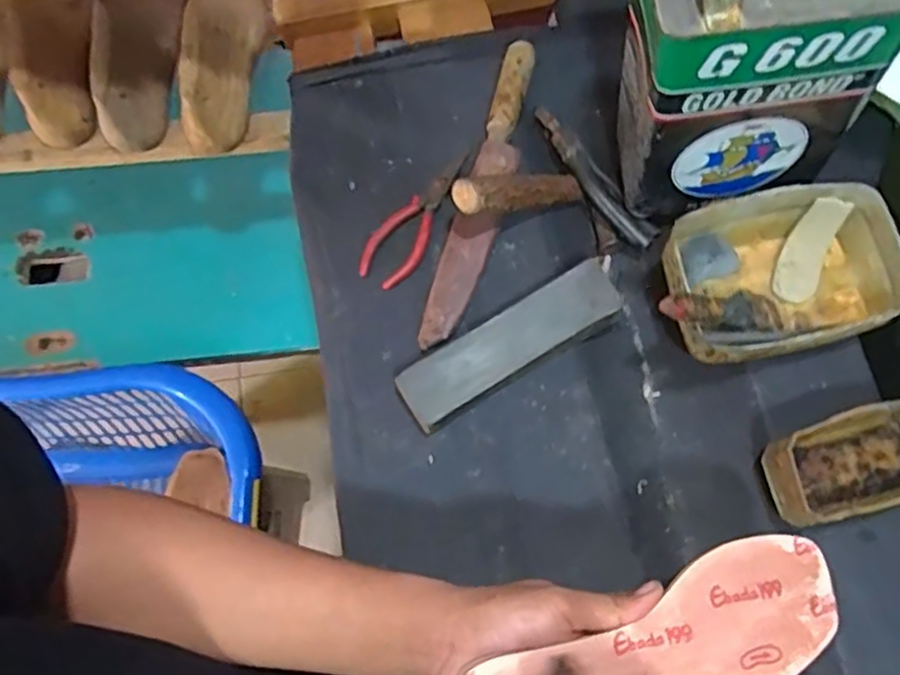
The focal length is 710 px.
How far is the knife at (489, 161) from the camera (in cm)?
64.0
